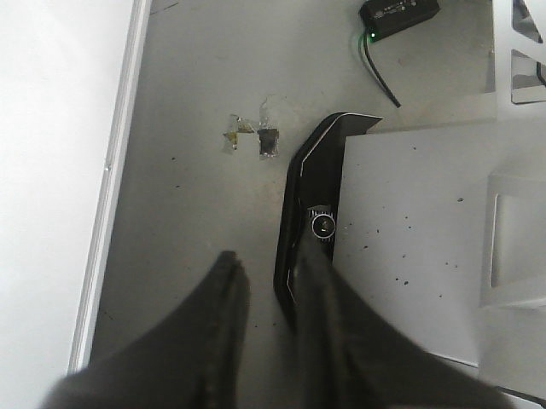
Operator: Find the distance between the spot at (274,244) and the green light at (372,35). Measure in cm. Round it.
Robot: approx. 59 cm
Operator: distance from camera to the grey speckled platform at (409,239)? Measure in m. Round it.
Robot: approx. 0.63 m
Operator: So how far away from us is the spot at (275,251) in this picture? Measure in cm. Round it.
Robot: approx. 101 cm
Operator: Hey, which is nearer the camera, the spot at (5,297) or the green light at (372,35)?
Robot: the spot at (5,297)
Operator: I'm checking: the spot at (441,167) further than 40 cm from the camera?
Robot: yes
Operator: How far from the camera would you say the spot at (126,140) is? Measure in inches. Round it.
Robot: approx. 14 in
